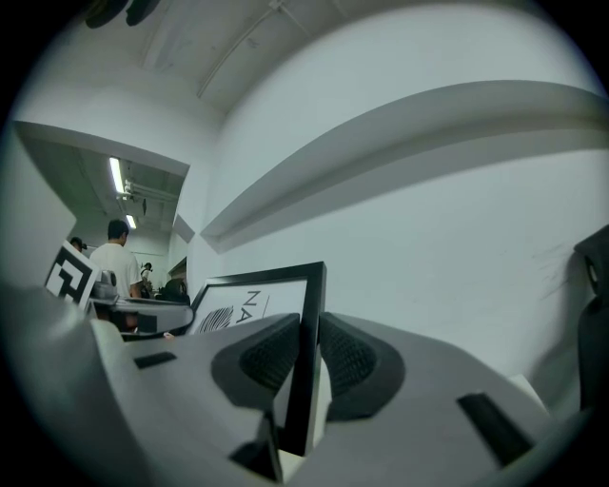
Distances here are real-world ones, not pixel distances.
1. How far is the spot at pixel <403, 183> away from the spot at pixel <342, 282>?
around 35.0 cm
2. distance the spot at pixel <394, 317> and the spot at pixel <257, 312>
around 36.6 cm
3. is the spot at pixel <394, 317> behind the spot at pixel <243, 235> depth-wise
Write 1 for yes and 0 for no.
0
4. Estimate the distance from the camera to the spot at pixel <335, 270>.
around 44.8 cm
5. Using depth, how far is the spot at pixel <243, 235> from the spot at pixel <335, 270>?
around 62.7 cm
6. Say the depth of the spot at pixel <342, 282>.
around 42.9 cm
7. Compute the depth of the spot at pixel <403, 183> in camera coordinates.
around 34.9 cm
